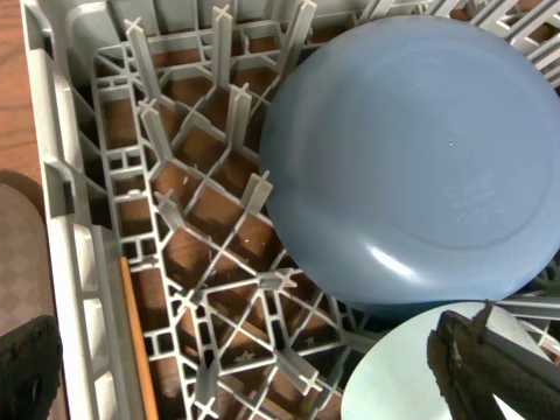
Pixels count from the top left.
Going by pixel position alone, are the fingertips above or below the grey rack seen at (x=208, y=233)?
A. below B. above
A
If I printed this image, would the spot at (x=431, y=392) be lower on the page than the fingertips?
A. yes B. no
A
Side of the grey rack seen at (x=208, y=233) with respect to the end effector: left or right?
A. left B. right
A
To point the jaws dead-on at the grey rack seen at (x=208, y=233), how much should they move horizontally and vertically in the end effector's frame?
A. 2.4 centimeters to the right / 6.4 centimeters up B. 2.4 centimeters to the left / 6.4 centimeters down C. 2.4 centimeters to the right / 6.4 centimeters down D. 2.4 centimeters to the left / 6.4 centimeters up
B
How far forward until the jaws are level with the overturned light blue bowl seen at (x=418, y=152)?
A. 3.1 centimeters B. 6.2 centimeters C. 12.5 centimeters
C
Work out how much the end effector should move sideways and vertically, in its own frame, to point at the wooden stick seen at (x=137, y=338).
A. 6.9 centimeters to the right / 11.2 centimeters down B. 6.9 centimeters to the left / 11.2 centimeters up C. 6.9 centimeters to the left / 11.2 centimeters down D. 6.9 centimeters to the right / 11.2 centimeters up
C
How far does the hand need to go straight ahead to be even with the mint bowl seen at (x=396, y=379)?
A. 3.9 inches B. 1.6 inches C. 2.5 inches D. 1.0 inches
C
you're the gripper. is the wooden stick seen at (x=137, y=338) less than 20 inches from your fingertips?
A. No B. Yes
B
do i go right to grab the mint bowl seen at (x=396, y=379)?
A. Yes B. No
A
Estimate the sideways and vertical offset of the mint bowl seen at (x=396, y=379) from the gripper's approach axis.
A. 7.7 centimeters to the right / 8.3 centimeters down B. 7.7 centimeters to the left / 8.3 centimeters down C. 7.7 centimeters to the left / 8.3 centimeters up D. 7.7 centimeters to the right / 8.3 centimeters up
A
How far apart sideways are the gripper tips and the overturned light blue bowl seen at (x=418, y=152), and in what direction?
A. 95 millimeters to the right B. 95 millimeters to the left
A
